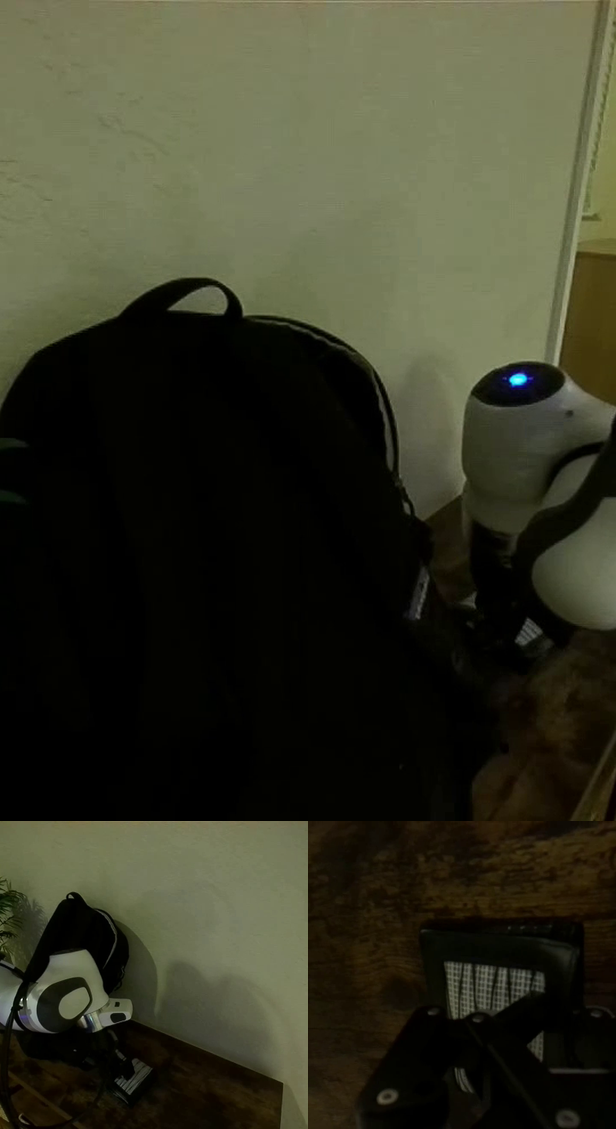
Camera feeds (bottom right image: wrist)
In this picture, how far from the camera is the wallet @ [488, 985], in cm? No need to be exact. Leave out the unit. 17
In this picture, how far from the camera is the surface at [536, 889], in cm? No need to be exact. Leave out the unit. 15
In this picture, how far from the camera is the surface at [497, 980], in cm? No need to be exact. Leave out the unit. 16
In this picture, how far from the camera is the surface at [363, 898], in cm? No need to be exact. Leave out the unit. 19
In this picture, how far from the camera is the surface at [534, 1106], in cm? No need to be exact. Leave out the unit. 7
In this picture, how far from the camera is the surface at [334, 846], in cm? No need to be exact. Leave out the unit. 19
